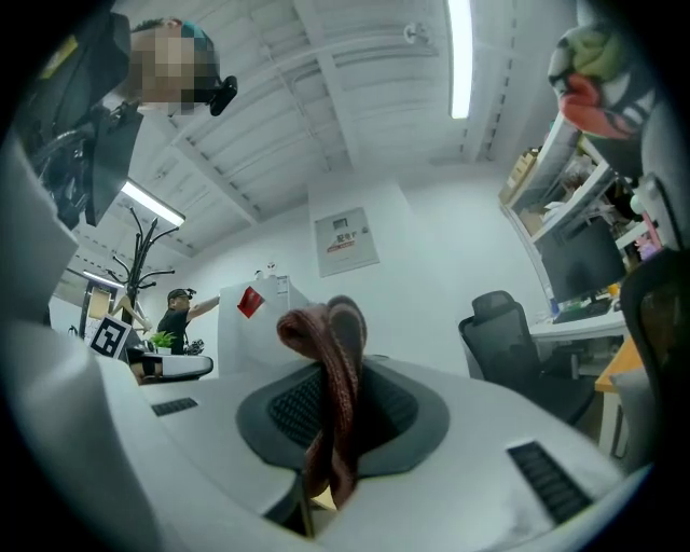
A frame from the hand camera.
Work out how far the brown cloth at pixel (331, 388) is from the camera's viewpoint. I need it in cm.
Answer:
Roughly 8.6 centimeters
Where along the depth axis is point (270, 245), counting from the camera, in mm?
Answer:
Roughly 1808 millimeters
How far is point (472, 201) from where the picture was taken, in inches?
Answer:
Roughly 55.2 inches
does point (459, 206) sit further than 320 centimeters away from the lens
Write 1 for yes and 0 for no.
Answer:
0
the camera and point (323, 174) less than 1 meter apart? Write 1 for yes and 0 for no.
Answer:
0
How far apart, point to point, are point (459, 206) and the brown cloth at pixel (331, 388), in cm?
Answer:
Roughly 192.0 centimeters
